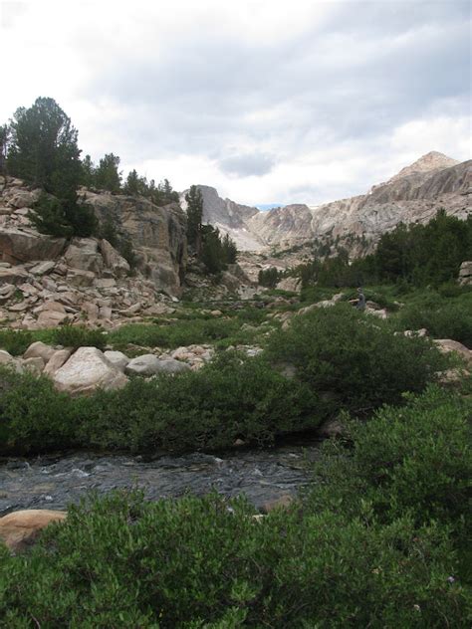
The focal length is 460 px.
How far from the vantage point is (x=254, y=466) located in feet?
29.9

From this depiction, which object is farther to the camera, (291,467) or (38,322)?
(38,322)

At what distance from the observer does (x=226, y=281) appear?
59656 mm

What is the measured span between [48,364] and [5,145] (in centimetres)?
4103

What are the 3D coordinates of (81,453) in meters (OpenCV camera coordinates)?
(-3.36, 3.02, 10.04)

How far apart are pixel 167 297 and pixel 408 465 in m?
36.9

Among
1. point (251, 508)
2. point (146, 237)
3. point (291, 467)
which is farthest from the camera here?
point (146, 237)

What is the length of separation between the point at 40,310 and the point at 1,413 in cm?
1521

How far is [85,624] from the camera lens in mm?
2629

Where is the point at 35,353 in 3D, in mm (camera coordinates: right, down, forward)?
(-6423, 1259, 14805)

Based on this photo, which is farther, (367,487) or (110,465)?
(110,465)

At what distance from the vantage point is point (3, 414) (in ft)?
33.8

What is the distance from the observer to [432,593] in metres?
3.32

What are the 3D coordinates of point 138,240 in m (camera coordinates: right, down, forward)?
(-9.79, -7.48, 46.66)

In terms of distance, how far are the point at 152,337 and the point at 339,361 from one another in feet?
33.2

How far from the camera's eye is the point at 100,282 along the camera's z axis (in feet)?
104

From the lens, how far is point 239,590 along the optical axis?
2957 mm

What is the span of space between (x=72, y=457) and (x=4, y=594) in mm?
7242

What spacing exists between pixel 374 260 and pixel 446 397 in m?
59.4

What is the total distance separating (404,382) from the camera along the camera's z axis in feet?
36.7

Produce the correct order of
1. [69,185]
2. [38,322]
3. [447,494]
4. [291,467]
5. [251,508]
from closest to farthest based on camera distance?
[251,508] → [447,494] → [291,467] → [38,322] → [69,185]

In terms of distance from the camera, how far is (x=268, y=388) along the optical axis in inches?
422
